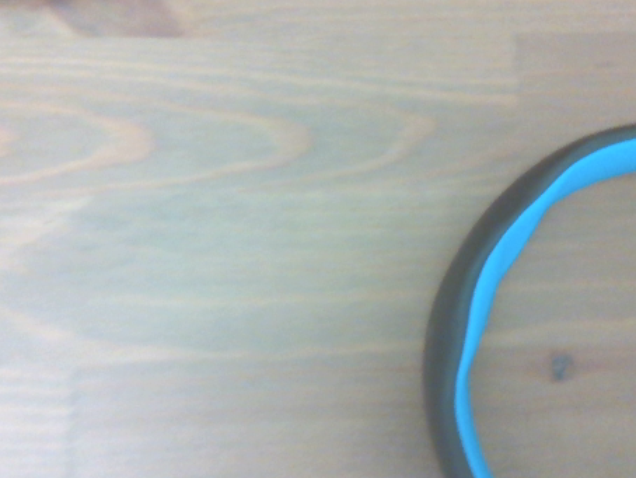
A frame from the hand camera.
sensor-to-surface at <41, 226> distance:
24 centimeters.
depth reading for the headband at <444, 363>:
22 centimeters.
the surface at <160, 187> / the headband at <444, 363> distance:
9 centimeters.
the surface at <289, 246> → the surface at <289, 100> length:
4 centimeters.
the surface at <482, 288> → the surface at <545, 182> length:
3 centimeters.
measured depth of the surface at <482, 288>:
22 centimeters.
